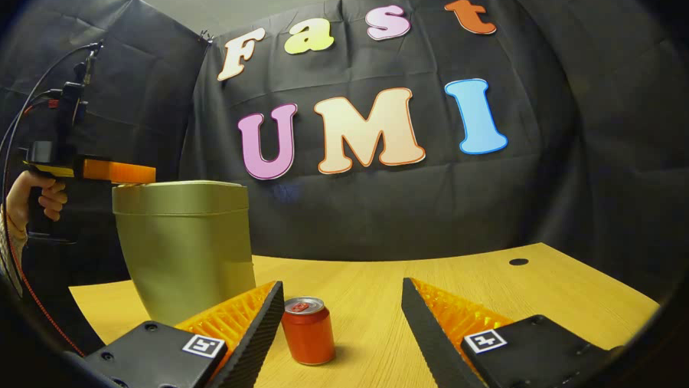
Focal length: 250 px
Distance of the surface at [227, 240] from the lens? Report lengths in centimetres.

Somewhere near 33.4 centimetres.

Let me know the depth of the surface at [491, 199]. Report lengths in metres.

Roughly 0.686 metres.

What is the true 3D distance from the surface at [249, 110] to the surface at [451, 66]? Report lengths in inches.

Approximately 33.3 inches.

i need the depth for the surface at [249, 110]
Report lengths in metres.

I'd say 0.931 metres.

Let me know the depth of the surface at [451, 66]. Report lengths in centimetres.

I'd say 70.2 centimetres.

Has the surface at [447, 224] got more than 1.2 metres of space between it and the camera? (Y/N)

N

